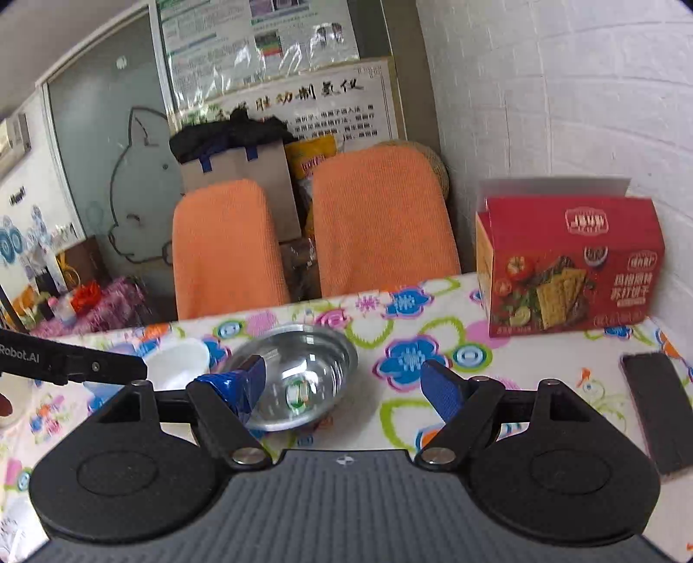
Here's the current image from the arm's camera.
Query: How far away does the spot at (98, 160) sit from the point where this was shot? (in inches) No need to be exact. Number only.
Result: 47
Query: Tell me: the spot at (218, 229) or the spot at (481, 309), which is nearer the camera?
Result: spot at (481, 309)
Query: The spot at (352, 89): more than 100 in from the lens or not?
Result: nope
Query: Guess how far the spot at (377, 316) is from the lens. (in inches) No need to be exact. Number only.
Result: 17
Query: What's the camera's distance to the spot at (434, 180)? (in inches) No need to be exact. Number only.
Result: 33
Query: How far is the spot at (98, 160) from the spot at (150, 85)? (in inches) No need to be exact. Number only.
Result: 19
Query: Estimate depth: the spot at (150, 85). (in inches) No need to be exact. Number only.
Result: 41
